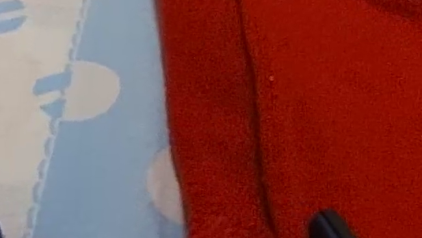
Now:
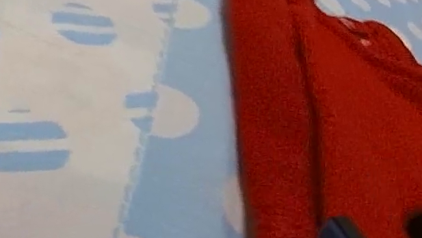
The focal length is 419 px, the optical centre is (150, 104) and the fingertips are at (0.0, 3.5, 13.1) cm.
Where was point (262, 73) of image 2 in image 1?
[191, 18]
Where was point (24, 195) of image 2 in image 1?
out of view
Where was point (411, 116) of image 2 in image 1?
[401, 32]
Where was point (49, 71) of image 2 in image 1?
out of view
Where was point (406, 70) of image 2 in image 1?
out of view
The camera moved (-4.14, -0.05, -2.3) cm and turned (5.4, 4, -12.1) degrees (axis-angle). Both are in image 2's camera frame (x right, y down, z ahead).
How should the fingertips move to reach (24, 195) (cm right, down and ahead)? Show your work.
In image 1: out of view, so can't triangulate
Depth ≈ 12.5 cm
Right of the camera ≈ -3.9 cm
Down from the camera ≈ 2.8 cm
From the fingertips = (right, down, depth) − fingertips = (-3.9, 2.8, 12.5) − (0.0, 3.5, 13.1) = (-3.9, -0.7, -0.6) cm
Between the fingers? maybe
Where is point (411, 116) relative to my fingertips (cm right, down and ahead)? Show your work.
In image 1: (401, 32)
Lens distortion: too large to triangulate
Depth ≈ 23.5 cm
Right of the camera ≈ 17.0 cm
Down from the camera ≈ 0.8 cm
From the fingertips = (right, down, depth) − fingertips = (17.0, 0.8, 23.5) − (0.0, 3.5, 13.1) = (17.0, -2.7, 10.4) cm
Between the fingers? no
